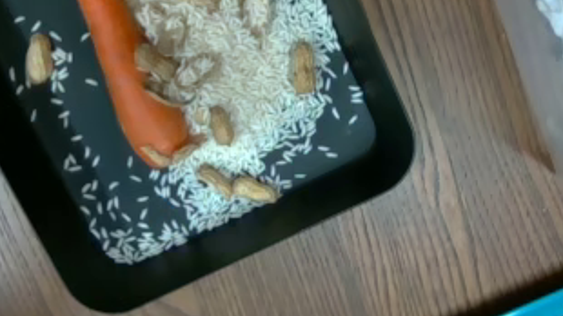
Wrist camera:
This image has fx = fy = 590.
Q: Tell me the distance from the viewpoint to the surface at (335, 37). Tell me briefly.
A: Approximately 12.3 inches.
Q: distance camera the surface at (382, 135)
Tell me briefly.
A: Approximately 12.8 inches.
Q: Please determine how far apart the surface at (382, 135) and the surface at (422, 253) are. Tell me briefly.
A: Approximately 2.9 inches.
Q: Find the depth of the surface at (422, 253). Answer in a sentence.
A: It's roughly 13.6 inches from the lens.
Q: Say whether the surface at (195, 315) is located less than 26 inches from the camera that shot this. (yes/no)
A: yes
Q: Need depth of the surface at (222, 48) from the camera. Tell me briefly.
A: Roughly 12.0 inches from the viewpoint.
Q: Where along the depth axis is the surface at (327, 106), counting from the camera? Tell me briefly.
A: Depth: 12.6 inches.
